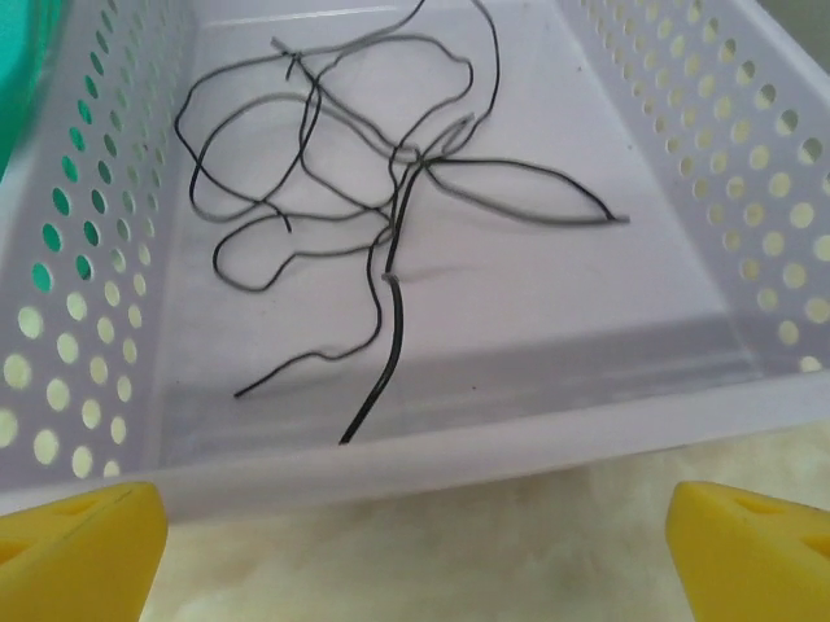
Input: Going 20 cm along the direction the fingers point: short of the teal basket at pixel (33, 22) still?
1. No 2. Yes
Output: 1.
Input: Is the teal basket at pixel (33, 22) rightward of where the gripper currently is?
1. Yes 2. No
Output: 2.
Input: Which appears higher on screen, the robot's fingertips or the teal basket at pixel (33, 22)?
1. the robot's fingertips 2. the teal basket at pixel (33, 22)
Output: 2.
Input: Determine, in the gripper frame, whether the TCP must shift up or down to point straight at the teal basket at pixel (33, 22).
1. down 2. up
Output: 2.
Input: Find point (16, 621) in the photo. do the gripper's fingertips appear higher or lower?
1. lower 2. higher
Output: 2.
